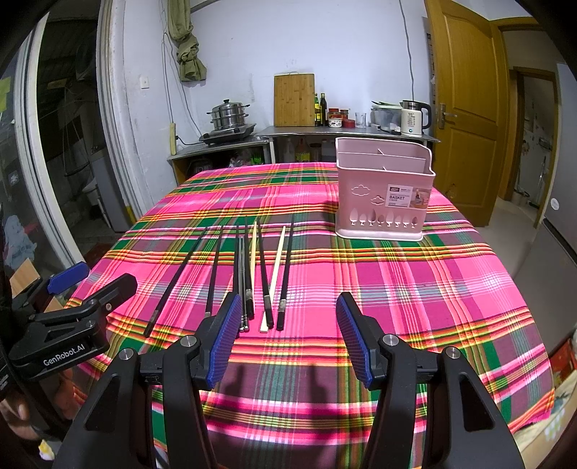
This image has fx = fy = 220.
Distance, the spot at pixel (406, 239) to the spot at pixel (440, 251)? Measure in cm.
6.1
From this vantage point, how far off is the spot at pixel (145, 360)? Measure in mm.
64
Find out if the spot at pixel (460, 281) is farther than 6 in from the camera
Yes.
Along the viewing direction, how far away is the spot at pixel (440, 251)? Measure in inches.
11.2
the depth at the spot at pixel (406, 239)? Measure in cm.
31.7
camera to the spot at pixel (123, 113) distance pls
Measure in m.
0.885
